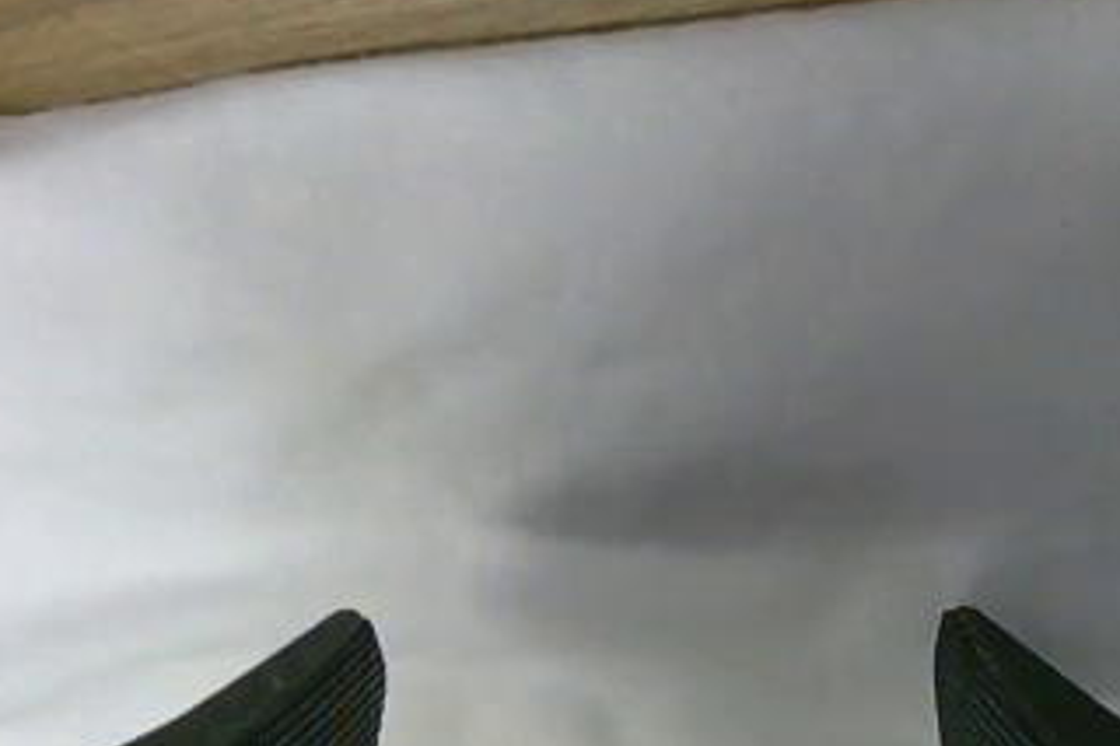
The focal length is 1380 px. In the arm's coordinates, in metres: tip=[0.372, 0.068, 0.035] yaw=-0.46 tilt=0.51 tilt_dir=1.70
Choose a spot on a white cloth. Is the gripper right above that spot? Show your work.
White cloth: pixel (652, 365)
Spot straight below the gripper: (703, 554)
Offset right in the picture ≈ -0.005 m
Offset up in the picture ≈ 0.024 m
Picture right, in the arm's axes = (cos(yaw), sin(yaw)) = (cos(-0.46), sin(-0.46)) = (0.896, -0.444)
Picture up, in the arm's axes = (-sin(yaw), cos(yaw)) = (0.444, 0.896)
Move = offset right * picture right + offset up * picture up = -0.005 * (0.896, -0.444) + 0.024 * (0.444, 0.896) = (0.006, 0.024) m
New position = tip + move = (0.372, 0.068) + (0.006, 0.024) = (0.378, 0.092) m
Length of the move = sqrt(0.006^2 + 0.024^2) = 0.025 m
Lined up (within 0.02 m)? 0.025 >= 0.02, so no
